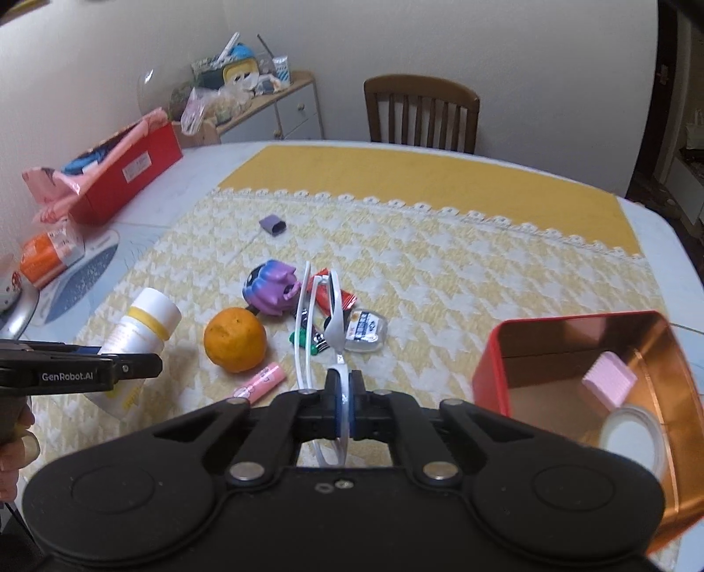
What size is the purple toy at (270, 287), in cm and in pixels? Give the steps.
True size: about 5.1 cm
Edge pixels: (265, 315), (277, 260)
Apparent size = sqrt((277 - 265)^2 + (315 - 260)^2) = 56 px
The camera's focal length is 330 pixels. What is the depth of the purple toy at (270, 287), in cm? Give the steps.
Depth = focal length * true size / apparent size = 330 * 5.1 / 56 = 30.1 cm
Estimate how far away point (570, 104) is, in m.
0.775
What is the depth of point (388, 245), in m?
0.361
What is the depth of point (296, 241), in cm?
38.4
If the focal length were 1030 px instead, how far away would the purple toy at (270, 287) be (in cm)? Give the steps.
Depth = focal length * true size / apparent size = 1030 * 5.1 / 56 = 93.8 cm
